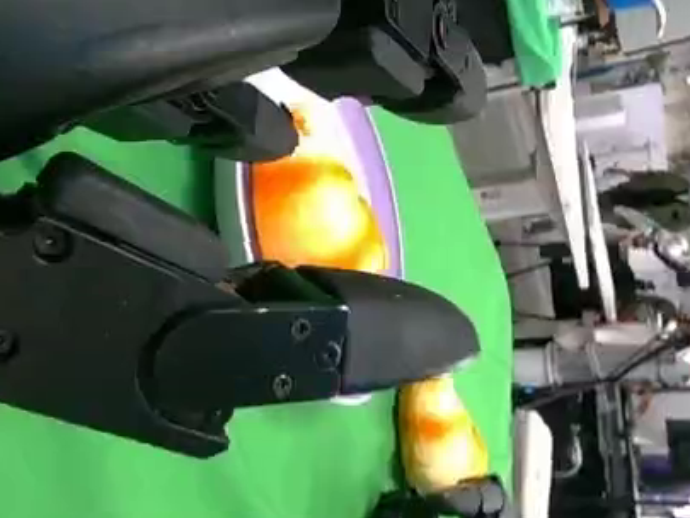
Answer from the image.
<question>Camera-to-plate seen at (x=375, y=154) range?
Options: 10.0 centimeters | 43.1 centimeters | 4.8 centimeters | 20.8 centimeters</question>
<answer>43.1 centimeters</answer>
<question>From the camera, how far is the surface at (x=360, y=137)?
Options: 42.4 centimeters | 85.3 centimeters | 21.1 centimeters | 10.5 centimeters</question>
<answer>42.4 centimeters</answer>
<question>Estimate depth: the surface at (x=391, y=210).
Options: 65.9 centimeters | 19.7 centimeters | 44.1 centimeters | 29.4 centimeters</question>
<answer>44.1 centimeters</answer>
